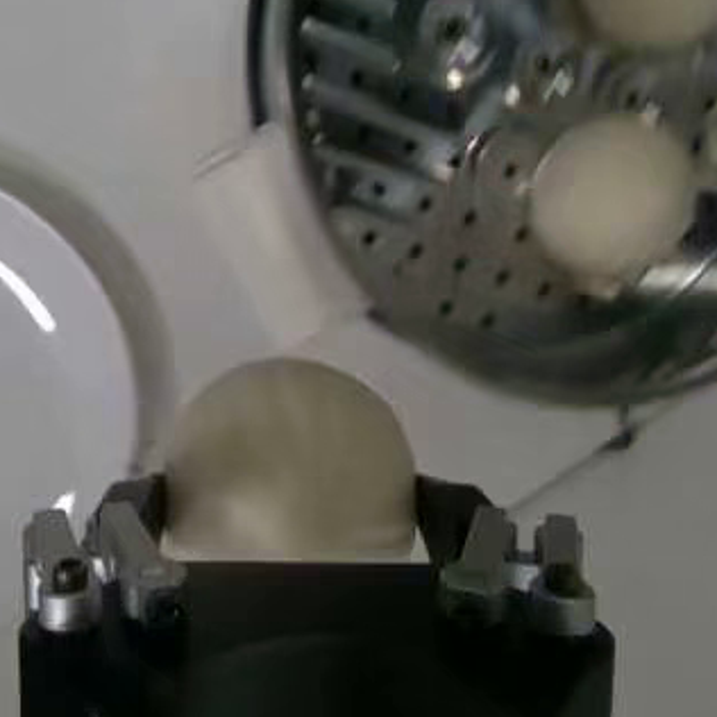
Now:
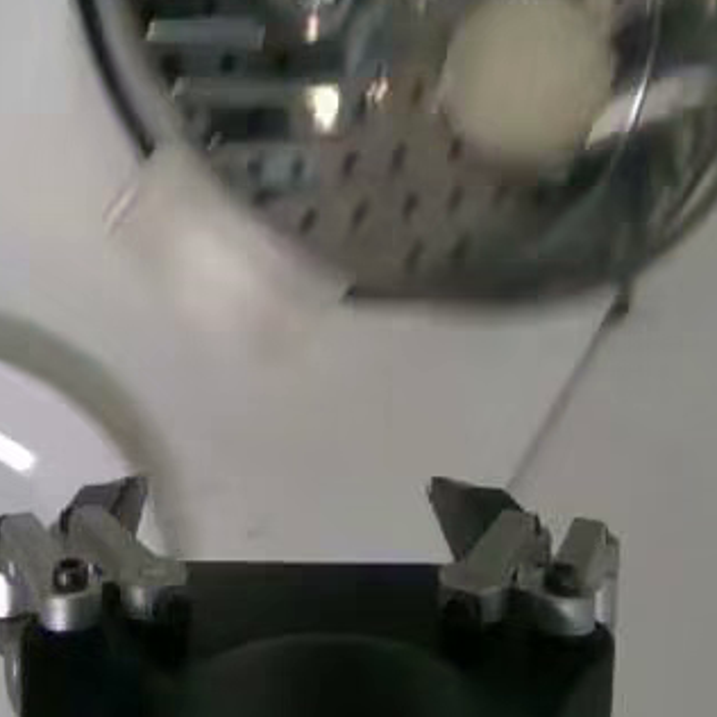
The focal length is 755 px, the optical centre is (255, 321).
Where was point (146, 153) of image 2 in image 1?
[257, 122]
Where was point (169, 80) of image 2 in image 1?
[301, 70]
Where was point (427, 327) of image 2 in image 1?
[438, 376]
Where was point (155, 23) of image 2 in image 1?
[311, 19]
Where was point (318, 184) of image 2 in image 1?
[391, 212]
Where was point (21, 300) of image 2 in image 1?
[103, 196]
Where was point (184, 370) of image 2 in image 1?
[212, 317]
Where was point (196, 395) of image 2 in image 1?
[212, 343]
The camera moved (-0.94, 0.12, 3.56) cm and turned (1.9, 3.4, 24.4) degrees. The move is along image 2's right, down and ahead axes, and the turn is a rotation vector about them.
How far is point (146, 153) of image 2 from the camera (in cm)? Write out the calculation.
Match in image 1: (257, 122)
Lens distortion: small
Without the rotation = (257, 122) rotated by (-1.9, -3.4, -24.4) degrees = (137, 173)
Parallax in y = 173 - 153 = 20 px
Pixels from centre = 173 - 321 = -148 px
Depth = (focal length · move down - pixels from centre · move ahead) / parallax = (755 · 0.12 - (-148) · 3.56) / 20 = (90.6 - (-526.88)) / 20 = 617.48 / 20 = 30.9 cm
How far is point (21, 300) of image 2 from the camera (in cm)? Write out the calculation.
Match in image 1: (103, 196)
Lens distortion: small
Without the rotation = (103, 196) rotated by (-1.9, -3.4, -24.4) degrees = (24, 303)
Parallax in x = 24 - 21 = 3 px, too small to triangulate
Depth ≈ 43.6 cm
